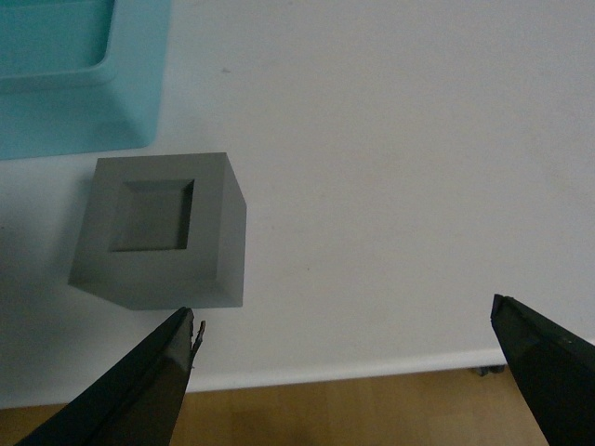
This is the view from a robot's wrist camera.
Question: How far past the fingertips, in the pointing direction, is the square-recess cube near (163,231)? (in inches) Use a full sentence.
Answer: The gripper's remaining advance to be level with the square-recess cube near (163,231) is 5.2 in.

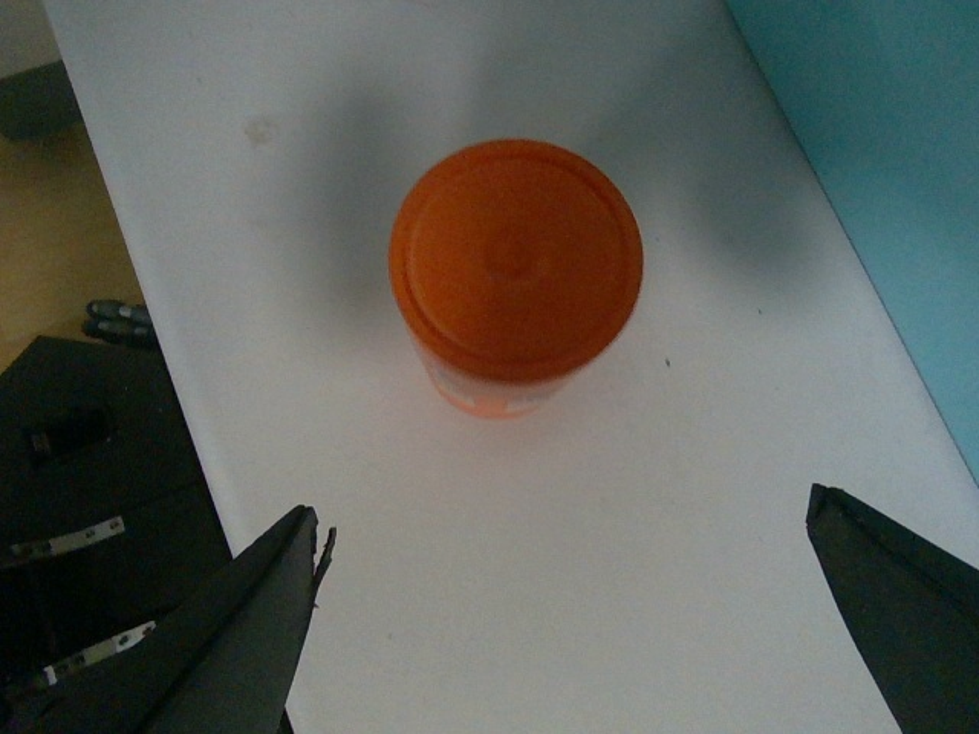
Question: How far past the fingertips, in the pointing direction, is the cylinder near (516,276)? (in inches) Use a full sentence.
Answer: The gripper's remaining advance to be level with the cylinder near (516,276) is 1.1 in.

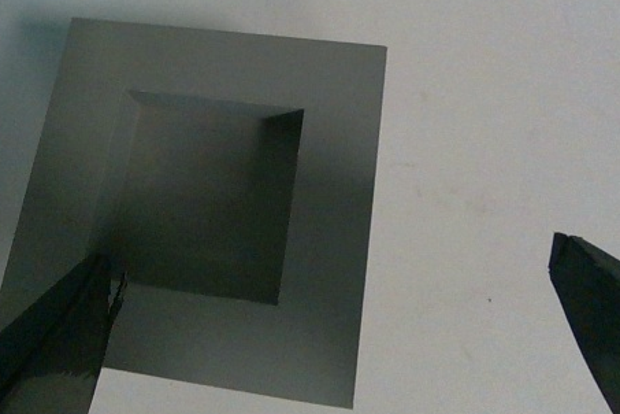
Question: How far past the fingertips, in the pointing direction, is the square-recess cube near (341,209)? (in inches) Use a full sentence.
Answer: The gripper's remaining advance to be level with the square-recess cube near (341,209) is 1.2 in.

